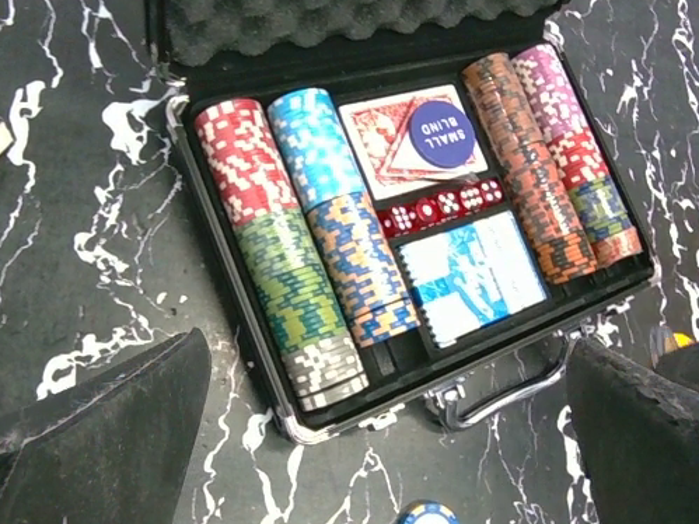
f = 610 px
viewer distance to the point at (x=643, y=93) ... 52.1 cm
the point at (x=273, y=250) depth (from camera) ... 32.7 cm
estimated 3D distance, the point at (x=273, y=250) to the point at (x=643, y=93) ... 38.6 cm
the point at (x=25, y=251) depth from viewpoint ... 33.3 cm
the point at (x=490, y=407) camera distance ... 38.5 cm
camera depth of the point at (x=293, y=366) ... 32.2 cm
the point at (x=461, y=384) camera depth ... 35.6 cm
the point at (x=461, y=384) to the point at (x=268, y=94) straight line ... 20.4 cm
